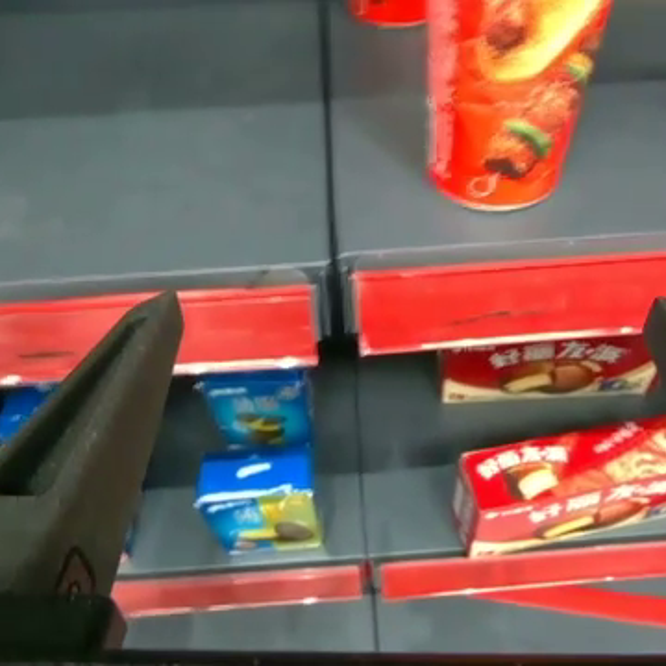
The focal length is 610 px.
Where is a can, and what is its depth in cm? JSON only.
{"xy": [511, 47], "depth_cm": 23.2}
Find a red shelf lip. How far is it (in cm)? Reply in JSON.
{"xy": [494, 302], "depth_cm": 27.9}
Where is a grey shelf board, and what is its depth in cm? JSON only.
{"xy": [67, 154], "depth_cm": 33.8}
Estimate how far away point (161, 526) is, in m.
0.60
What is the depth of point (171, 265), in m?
0.28
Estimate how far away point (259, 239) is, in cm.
28.7
